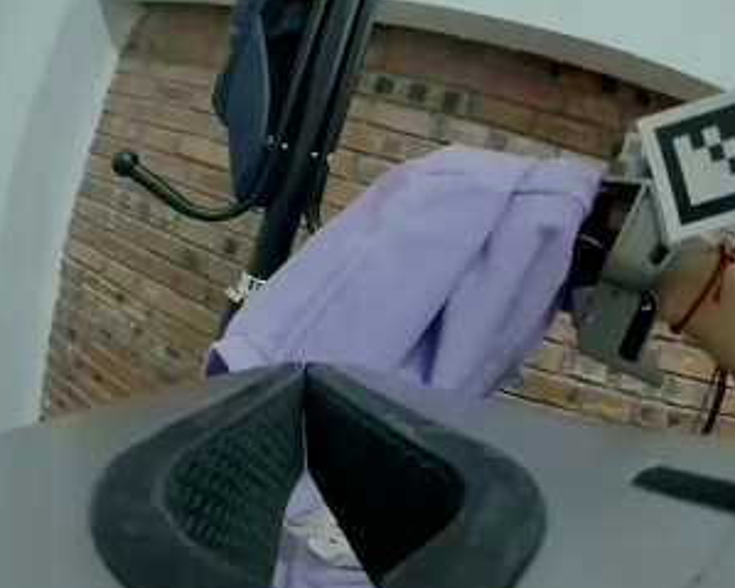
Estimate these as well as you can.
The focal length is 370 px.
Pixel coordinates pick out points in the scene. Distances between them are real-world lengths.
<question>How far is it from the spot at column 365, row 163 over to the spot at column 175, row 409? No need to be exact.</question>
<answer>about 659 millimeters</answer>
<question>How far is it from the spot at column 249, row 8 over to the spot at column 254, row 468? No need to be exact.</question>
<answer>about 315 millimeters</answer>
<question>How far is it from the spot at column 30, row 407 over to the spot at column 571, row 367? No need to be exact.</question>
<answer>about 1392 millimeters</answer>
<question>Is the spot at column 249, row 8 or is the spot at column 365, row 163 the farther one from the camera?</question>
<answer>the spot at column 365, row 163</answer>
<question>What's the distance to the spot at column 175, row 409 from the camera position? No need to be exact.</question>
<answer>about 82 millimeters</answer>
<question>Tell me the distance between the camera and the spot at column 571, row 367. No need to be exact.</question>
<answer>about 693 millimeters</answer>
